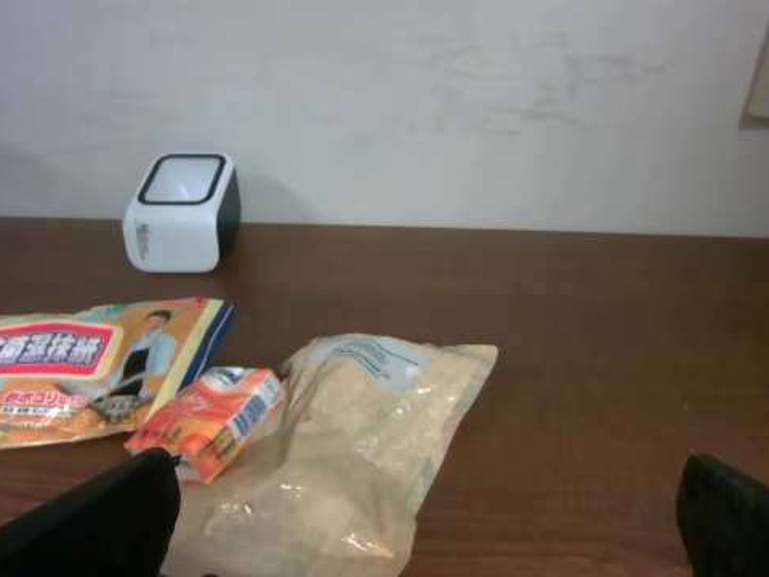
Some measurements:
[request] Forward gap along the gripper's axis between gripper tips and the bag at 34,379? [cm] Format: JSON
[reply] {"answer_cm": 19.9}
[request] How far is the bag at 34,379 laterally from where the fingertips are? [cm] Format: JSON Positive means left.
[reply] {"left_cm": 25.0}
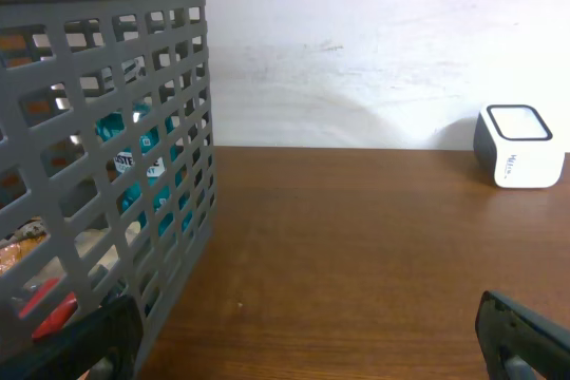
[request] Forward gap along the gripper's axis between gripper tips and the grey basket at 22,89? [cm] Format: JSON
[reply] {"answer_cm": 5.1}
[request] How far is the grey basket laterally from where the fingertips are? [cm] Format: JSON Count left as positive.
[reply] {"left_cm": 10.0}
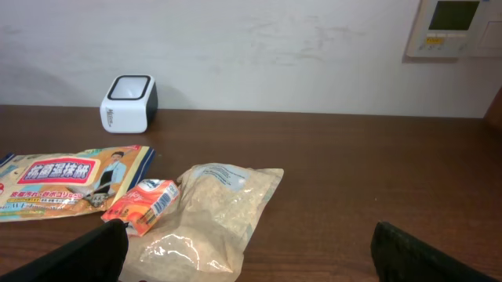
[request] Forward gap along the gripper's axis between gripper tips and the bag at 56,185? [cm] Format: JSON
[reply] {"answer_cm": 19.9}
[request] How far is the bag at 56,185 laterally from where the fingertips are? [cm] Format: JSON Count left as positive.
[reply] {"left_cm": 25.0}
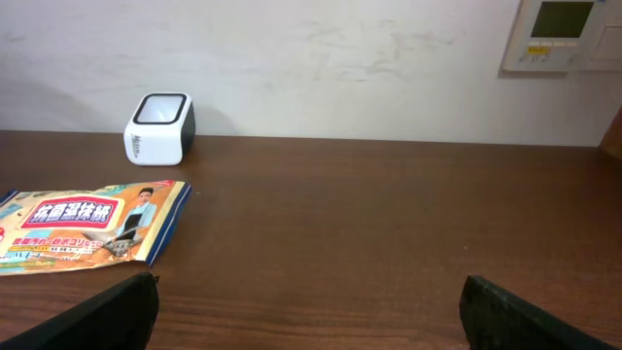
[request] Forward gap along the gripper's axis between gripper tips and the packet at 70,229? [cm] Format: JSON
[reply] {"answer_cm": 19.9}
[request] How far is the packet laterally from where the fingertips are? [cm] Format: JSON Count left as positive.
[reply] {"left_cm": 25.0}
